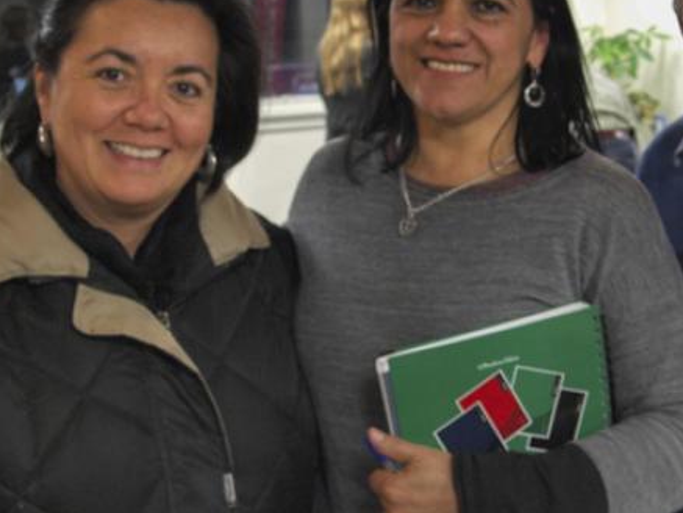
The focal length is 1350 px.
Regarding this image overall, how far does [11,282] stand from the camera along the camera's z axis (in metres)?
1.50

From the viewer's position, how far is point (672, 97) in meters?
8.58

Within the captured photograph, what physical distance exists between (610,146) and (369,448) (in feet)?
10.0

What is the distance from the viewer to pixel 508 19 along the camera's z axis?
5.41 ft

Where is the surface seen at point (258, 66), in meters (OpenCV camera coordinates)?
(-0.10, -0.24, 1.74)

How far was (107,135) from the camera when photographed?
5.11 feet

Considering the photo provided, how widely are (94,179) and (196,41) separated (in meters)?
0.21

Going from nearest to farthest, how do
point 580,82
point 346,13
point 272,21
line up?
point 580,82 → point 346,13 → point 272,21

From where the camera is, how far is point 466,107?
1637mm

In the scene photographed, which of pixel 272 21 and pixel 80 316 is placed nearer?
pixel 80 316

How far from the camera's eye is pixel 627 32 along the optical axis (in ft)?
28.6

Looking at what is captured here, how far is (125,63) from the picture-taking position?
62.1 inches

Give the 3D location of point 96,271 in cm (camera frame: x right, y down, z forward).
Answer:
(-27, 2, 153)

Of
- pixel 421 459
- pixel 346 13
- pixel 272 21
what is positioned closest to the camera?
pixel 421 459

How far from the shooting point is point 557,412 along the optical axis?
1534 mm

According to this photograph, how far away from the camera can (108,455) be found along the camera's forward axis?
4.85 feet

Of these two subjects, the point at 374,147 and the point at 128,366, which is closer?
the point at 128,366

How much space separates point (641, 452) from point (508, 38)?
1.73 feet

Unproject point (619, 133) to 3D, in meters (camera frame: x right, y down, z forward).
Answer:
(0.94, -0.42, 4.53)

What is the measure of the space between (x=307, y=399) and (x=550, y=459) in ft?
1.05

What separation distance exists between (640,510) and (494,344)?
0.25 m

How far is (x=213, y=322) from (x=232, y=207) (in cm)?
18

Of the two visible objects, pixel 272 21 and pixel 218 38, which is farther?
pixel 272 21
